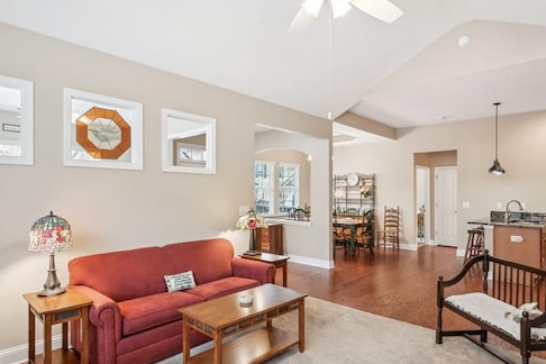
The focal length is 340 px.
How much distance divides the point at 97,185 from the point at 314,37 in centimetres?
293

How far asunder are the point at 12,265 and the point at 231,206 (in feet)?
7.79

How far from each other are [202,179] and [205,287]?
4.55 ft

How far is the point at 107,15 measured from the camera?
10.3 feet

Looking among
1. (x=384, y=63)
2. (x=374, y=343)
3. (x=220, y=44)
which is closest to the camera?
(x=374, y=343)

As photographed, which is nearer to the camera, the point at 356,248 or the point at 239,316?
the point at 239,316

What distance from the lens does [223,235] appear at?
14.7 ft

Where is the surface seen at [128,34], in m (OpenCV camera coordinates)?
(-1.36, -1.40, 3.37)

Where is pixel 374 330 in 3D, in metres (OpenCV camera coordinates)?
(1.03, 1.51, 3.30)

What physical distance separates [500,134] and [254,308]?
6.63 metres

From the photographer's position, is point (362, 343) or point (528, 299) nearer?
point (362, 343)

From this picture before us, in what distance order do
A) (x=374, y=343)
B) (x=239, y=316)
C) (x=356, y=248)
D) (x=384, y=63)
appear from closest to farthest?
(x=239, y=316) → (x=374, y=343) → (x=384, y=63) → (x=356, y=248)

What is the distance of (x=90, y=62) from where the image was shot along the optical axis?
337cm

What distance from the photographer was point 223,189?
4514 millimetres

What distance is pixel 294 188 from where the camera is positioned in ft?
32.7

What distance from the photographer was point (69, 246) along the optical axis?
281 centimetres

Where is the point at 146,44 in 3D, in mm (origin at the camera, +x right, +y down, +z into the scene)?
(-1256, -1371, 3534)

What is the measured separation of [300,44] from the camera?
4171 mm

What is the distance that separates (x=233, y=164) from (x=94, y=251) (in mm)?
1976

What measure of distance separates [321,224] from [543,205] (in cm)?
431

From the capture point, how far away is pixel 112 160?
3575 mm

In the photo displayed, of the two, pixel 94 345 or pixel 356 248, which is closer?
pixel 94 345

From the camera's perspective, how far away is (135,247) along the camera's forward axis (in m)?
3.62
